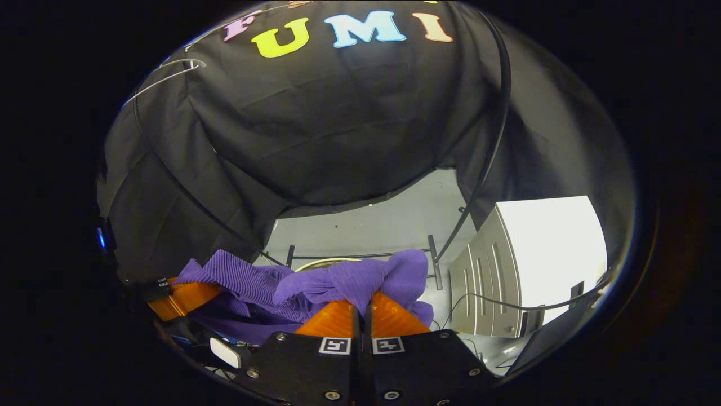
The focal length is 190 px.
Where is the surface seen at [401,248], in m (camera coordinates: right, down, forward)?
(0.235, 0.275, 1.024)

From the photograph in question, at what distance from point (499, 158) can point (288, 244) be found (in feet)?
4.633

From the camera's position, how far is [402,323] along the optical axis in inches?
3.29

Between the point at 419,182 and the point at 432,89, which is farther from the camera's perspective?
the point at 419,182

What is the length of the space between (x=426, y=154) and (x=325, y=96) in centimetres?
73.3

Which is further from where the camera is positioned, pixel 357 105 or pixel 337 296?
pixel 357 105

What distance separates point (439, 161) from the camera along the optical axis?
1143 mm

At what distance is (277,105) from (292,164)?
0.421 m

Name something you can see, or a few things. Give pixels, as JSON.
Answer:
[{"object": "white cabinet", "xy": [541, 259]}]

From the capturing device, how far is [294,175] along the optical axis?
1074 mm

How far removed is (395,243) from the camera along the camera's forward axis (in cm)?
104.8

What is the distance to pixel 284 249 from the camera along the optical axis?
3.598 ft

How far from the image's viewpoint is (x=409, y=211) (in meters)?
1.180

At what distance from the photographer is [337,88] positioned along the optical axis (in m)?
0.709

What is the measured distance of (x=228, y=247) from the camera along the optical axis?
0.953 meters

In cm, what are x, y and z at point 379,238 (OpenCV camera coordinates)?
(11.3, 21.4, 108.2)

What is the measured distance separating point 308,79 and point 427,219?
116.7 centimetres

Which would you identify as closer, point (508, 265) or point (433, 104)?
point (508, 265)
